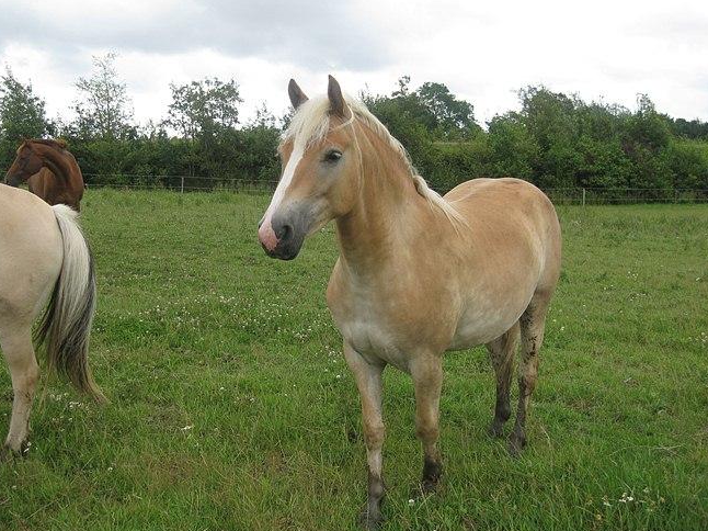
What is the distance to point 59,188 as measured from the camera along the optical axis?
29.6 feet

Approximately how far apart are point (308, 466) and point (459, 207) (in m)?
2.13

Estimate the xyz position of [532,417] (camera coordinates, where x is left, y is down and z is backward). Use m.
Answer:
(-1.52, 1.29, -4.62)

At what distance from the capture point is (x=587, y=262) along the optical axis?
11993mm

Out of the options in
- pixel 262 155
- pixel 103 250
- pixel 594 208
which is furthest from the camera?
pixel 262 155

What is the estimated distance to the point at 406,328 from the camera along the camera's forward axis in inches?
118

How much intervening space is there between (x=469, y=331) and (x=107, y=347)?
417 centimetres

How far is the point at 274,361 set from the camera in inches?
221

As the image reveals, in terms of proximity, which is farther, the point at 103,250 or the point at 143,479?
the point at 103,250

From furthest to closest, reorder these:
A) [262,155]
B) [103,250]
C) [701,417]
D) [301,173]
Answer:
[262,155] > [103,250] > [701,417] > [301,173]

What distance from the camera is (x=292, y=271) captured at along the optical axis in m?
9.88

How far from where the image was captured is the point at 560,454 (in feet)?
12.1

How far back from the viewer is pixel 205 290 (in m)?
8.35

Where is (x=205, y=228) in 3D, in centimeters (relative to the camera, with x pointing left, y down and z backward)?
(393, -97, -1404)

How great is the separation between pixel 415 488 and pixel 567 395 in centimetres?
230

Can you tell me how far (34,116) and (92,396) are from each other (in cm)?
3610

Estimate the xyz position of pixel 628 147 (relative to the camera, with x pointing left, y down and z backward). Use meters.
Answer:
(-17.46, -7.51, -34.40)

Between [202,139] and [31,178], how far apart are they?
2592cm

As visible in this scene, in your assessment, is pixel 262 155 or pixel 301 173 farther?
pixel 262 155

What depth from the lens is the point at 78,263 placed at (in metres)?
4.06

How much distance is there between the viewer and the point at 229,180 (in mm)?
31009

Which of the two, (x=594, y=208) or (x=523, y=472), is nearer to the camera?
(x=523, y=472)

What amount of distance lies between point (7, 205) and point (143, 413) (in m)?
1.89
